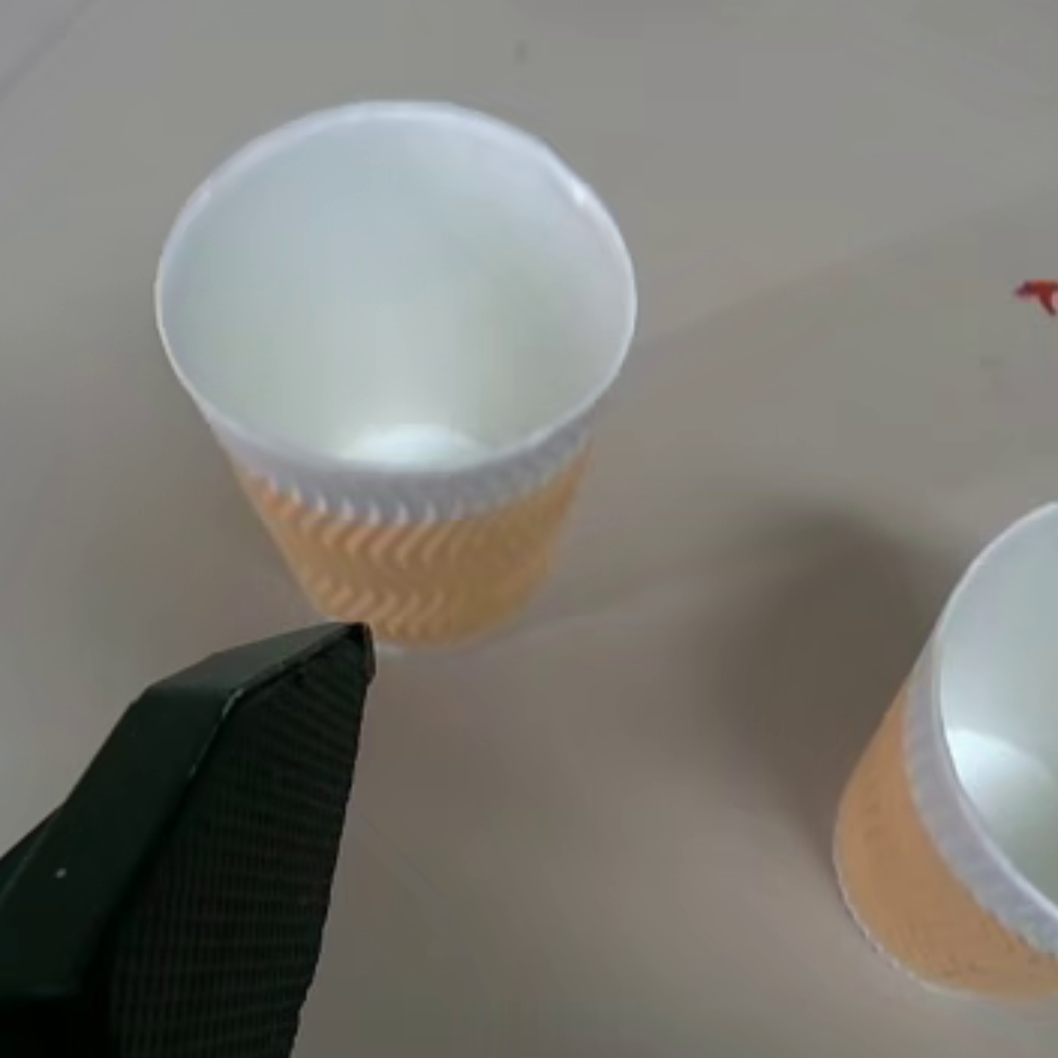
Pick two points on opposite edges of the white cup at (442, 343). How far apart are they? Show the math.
Physical size ~ 7.2 cm
Edge pixels: (235, 466), (620, 238)
Size in pixels = sqrt((620 - 235)**2 + (466 - 238)**2) = 447 px
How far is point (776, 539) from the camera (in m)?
0.273
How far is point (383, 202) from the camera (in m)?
0.212
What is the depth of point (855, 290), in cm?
30.7
